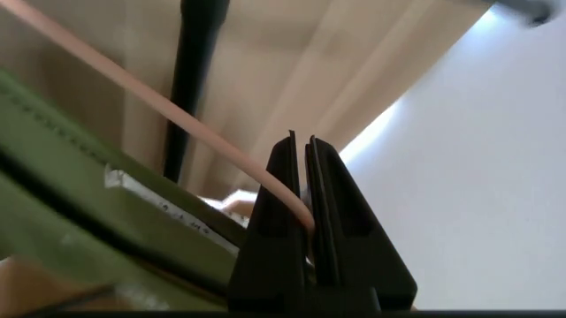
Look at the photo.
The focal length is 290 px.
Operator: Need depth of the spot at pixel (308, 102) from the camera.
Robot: I'd say 77.0 cm.
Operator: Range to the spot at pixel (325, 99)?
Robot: Roughly 77.7 cm from the viewpoint.
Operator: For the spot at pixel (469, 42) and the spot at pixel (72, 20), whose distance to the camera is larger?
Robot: I think the spot at pixel (469, 42).
